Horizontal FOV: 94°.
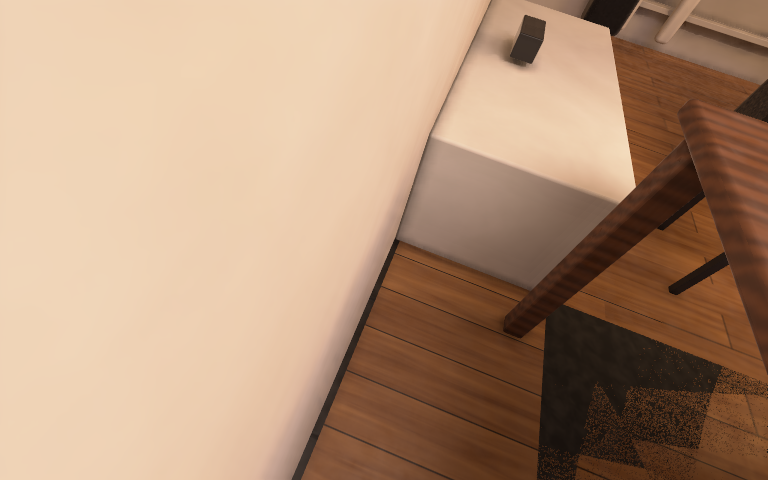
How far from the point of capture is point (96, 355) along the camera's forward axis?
0.079 m

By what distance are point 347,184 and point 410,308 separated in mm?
897

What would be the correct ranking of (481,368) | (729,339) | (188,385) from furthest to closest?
(729,339), (481,368), (188,385)

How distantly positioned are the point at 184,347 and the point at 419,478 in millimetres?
907

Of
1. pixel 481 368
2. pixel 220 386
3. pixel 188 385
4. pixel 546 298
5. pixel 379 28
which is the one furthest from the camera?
pixel 481 368

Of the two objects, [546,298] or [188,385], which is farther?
[546,298]

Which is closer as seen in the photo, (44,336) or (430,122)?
(44,336)

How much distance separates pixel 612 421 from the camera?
1.004m

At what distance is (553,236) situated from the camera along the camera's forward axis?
102.2cm

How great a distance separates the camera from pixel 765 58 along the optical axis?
268.5cm

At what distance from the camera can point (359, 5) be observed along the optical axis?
15.0 cm

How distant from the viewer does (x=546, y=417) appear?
97.9 cm

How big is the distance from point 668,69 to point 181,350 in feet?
11.768

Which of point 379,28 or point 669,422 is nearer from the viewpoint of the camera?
point 379,28

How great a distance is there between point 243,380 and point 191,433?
0.137 feet

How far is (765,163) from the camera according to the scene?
518 millimetres

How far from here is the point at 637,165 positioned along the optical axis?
1812mm

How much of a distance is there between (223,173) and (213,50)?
32 mm

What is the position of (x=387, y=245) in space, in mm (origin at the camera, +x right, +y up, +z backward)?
(10, -15, -1000)

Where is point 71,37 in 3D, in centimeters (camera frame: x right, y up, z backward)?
(-4.4, 2.9, -5.1)

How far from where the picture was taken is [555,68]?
1279mm

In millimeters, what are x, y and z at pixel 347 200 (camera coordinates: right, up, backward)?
(-27, 30, -271)

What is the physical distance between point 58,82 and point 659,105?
2962mm
